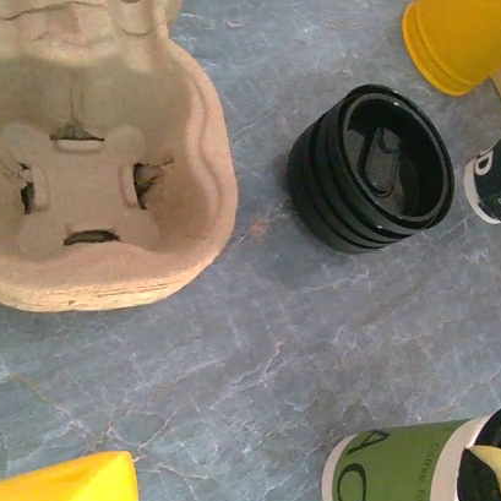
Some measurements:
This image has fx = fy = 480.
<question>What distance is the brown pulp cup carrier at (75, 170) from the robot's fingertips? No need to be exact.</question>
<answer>17 cm</answer>
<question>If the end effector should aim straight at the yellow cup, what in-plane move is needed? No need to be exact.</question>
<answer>right by 13 cm / up by 9 cm</answer>
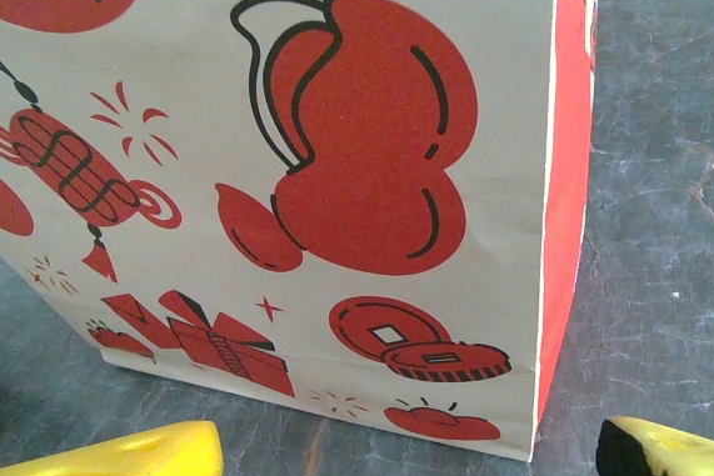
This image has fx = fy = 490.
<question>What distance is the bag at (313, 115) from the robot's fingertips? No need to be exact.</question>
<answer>7 cm</answer>
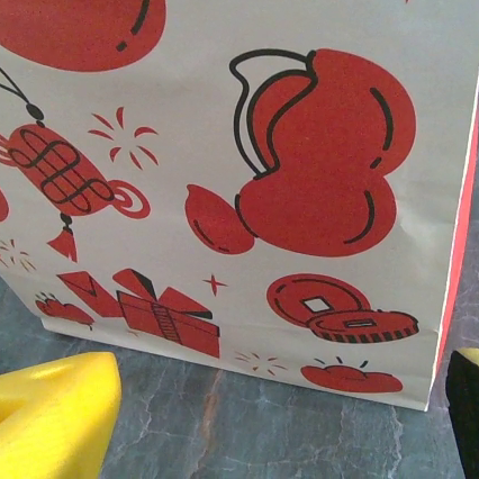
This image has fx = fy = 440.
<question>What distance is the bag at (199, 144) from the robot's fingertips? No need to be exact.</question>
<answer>6 cm</answer>
